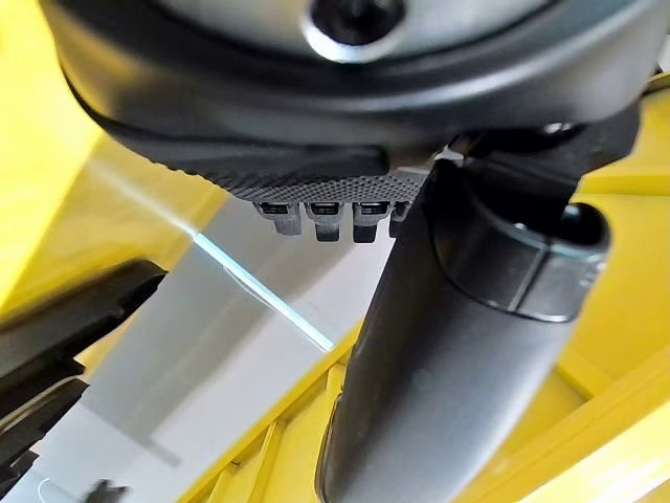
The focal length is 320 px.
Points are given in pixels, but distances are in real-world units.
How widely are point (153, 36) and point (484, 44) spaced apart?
0.048 m

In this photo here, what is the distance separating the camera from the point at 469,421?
0.065m

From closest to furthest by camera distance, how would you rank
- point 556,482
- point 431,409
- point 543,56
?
point 543,56
point 431,409
point 556,482

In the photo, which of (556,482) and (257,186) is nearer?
(257,186)

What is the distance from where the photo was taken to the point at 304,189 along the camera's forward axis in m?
0.096

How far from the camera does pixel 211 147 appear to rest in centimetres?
6.0

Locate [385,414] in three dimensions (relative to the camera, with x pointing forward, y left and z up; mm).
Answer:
(70, -8, -33)

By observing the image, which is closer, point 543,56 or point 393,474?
point 543,56

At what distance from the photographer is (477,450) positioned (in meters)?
0.069

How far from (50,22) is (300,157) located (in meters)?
0.041

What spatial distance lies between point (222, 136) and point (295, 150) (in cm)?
1.3

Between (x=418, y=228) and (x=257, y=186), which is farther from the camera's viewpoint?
(x=257, y=186)

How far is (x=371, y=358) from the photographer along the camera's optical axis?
7.4cm

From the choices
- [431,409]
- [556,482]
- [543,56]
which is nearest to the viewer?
[543,56]

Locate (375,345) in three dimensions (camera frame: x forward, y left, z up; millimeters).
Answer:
(73, -6, -19)

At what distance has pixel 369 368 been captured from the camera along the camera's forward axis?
7.5cm

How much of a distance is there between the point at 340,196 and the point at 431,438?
6.9 centimetres

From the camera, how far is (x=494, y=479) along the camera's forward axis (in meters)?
0.206

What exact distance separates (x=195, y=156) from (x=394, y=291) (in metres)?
0.049

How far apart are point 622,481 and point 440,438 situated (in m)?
0.199

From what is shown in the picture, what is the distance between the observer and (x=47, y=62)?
16.8 cm

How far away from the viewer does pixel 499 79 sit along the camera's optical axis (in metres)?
0.046

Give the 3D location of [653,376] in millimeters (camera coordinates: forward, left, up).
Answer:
(172, -167, -61)
